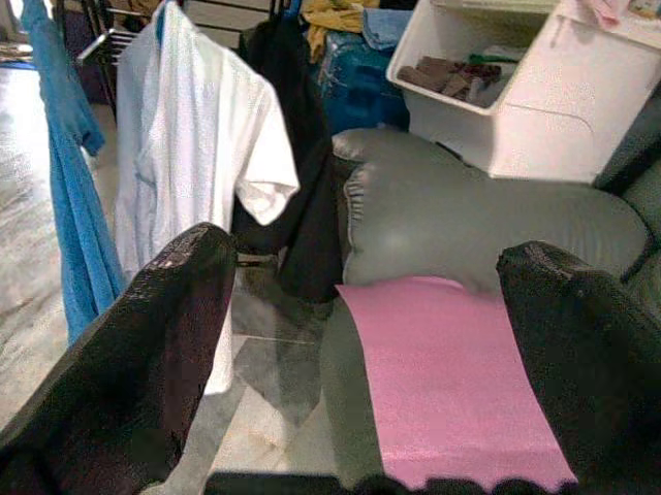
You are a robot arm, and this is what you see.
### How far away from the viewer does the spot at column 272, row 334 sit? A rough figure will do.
Roughly 114 cm

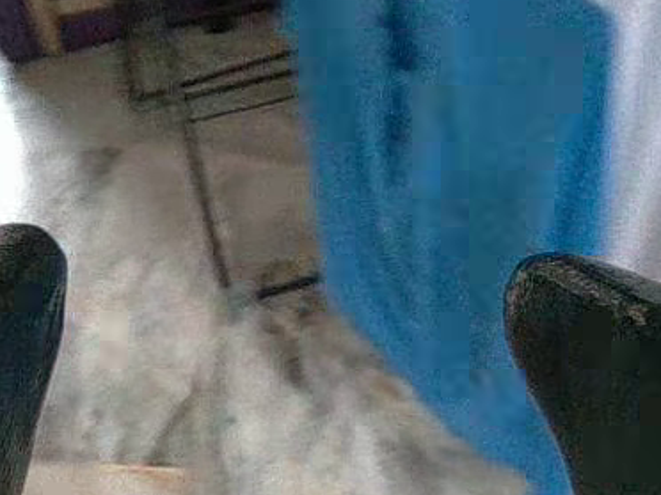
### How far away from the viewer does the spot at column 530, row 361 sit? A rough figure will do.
Roughly 10 cm

